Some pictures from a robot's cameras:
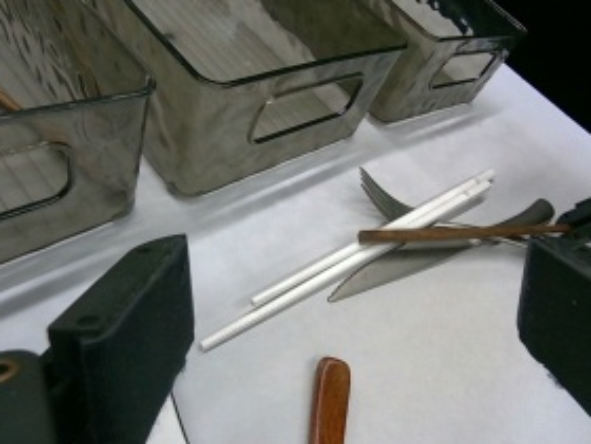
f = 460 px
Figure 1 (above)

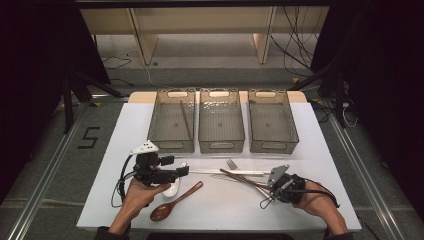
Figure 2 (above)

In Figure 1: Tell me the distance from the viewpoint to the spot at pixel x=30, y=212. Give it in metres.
Approx. 0.180 m
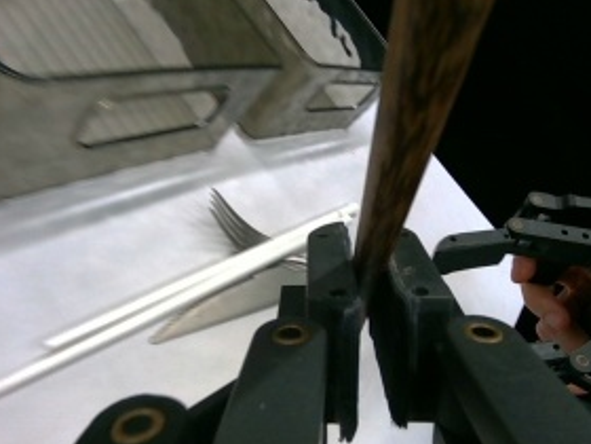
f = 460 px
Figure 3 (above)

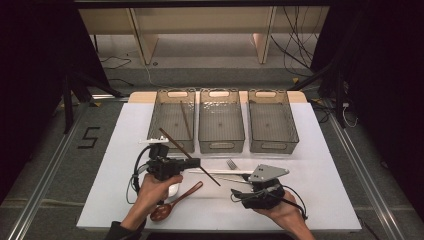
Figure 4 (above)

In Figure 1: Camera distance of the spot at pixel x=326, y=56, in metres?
Approx. 0.330 m
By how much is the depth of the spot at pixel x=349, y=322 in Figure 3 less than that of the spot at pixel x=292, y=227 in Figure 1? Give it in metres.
0.182 m
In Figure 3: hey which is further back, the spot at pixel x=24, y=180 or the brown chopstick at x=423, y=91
The spot at pixel x=24, y=180
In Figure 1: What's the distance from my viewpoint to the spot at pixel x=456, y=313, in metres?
Approx. 0.260 m
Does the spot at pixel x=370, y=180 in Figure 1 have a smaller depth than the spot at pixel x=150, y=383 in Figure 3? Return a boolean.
False
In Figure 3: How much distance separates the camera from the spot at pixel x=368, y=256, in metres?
Approx. 0.081 m
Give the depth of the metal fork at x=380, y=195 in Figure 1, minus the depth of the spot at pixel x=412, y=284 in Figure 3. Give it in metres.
0.207 m
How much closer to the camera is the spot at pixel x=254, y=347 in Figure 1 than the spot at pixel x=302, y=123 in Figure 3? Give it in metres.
0.152 m
